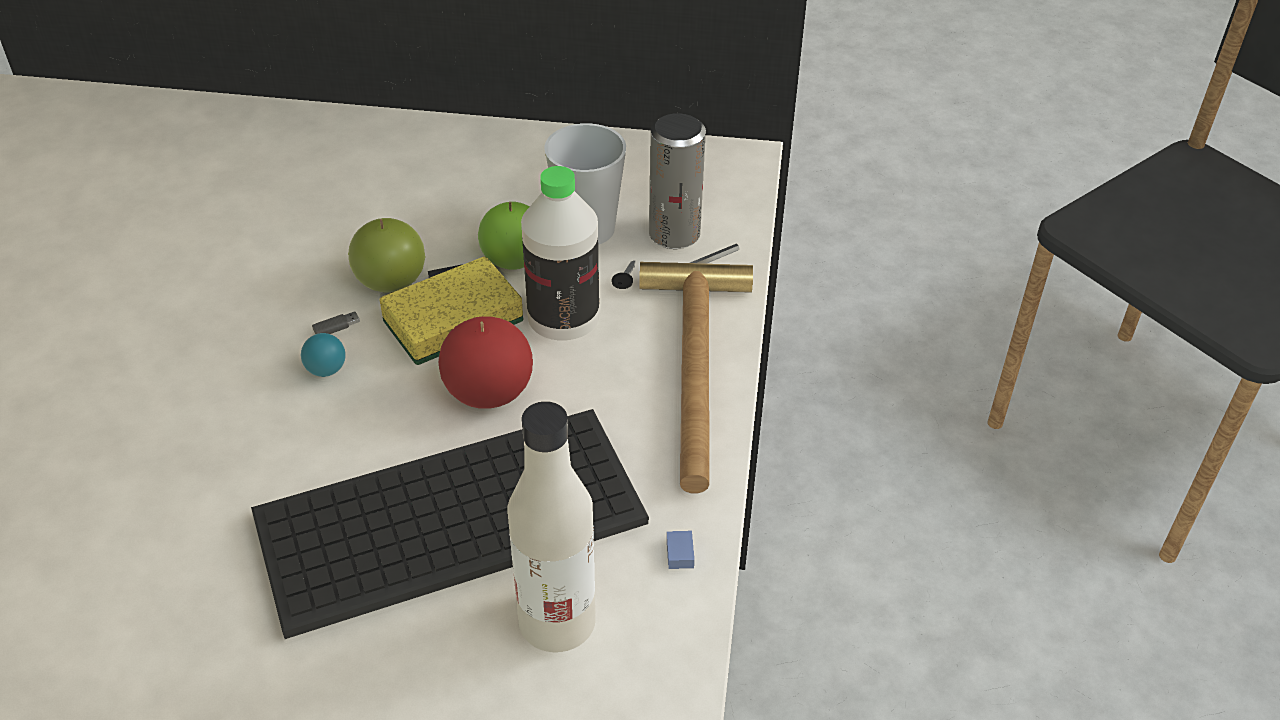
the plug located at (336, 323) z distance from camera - 4.1 feet
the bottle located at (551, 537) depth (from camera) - 3.0 feet
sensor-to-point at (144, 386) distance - 3.9 feet
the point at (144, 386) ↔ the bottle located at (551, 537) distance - 1.6 feet
